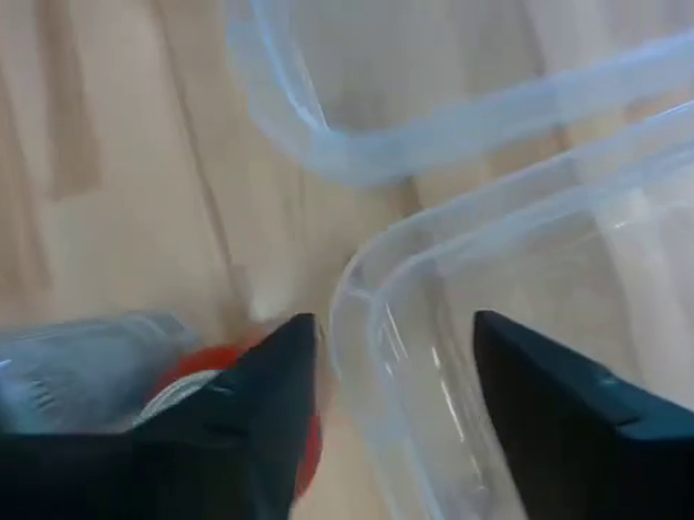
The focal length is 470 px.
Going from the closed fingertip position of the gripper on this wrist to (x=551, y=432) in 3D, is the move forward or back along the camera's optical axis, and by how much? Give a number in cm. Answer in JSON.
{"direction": "back", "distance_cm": 3.7}

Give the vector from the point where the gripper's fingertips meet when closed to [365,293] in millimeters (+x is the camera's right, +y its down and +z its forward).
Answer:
(-3, 2, 166)

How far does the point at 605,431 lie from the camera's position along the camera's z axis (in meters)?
0.06

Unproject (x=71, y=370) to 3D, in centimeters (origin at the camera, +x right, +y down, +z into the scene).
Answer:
(-8.5, 3.4, 14.6)

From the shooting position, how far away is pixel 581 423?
64 millimetres

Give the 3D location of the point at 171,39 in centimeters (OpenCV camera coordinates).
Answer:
(-10.6, -13.3, 28.4)

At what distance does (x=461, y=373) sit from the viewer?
10.73 inches

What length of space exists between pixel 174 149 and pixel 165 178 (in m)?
0.02

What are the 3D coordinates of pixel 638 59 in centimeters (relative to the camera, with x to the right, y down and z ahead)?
(18.0, -12.4, 28.1)

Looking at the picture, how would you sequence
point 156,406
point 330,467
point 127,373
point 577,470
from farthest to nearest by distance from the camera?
1. point 330,467
2. point 127,373
3. point 156,406
4. point 577,470

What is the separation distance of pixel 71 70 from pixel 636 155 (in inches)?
13.60

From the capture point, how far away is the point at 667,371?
27.2 cm

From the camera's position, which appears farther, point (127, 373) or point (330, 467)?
point (330, 467)

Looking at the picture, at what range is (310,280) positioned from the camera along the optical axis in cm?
27.6

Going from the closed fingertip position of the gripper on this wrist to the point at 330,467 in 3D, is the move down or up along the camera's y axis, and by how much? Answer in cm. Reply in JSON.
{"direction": "down", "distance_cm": 10.1}

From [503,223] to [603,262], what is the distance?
6.4 cm

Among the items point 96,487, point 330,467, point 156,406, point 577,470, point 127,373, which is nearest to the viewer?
point 96,487

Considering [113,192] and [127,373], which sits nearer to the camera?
[127,373]

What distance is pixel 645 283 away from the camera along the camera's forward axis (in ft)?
0.90

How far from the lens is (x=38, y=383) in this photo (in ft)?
0.43

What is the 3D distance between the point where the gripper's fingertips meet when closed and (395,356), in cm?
16.9

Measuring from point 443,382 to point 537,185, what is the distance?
0.13m

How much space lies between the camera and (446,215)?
27.7cm

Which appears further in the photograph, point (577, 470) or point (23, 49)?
point (23, 49)

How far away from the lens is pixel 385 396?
272 mm

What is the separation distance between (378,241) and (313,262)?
4.0 cm

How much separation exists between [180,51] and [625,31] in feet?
0.90
